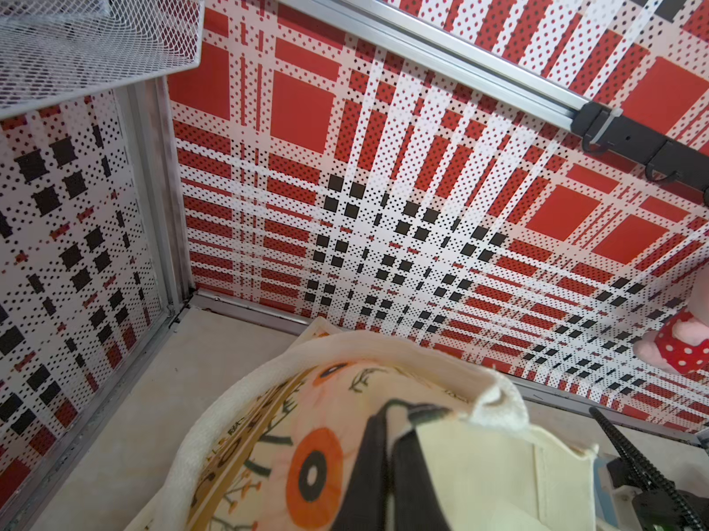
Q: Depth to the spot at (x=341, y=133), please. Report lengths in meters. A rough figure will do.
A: The spot at (x=341, y=133) sits about 0.37 meters away.
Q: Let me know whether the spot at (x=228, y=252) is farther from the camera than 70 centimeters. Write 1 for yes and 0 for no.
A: 0
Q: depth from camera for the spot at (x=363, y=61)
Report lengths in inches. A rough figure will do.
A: 12 inches, roughly.
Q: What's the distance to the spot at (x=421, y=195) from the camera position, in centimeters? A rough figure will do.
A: Close to 40 centimeters.
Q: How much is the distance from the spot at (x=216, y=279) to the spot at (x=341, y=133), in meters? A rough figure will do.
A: Looks like 0.35 meters.
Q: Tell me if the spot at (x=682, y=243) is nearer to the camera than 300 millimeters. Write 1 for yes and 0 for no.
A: 0
